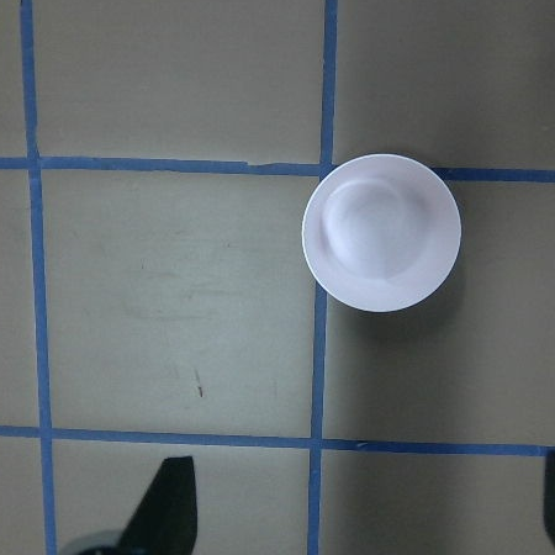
Forward distance along the gripper's axis, fingertips to the pink bowl @ <380, 233>?
31.7 cm
Where does the pink bowl @ <380, 233> sit, left or right, with respect to the gripper?
Right
In the camera on the hand, the pink bowl @ <380, 233> is how much up or down from the gripper center line?
Up 4.5 cm
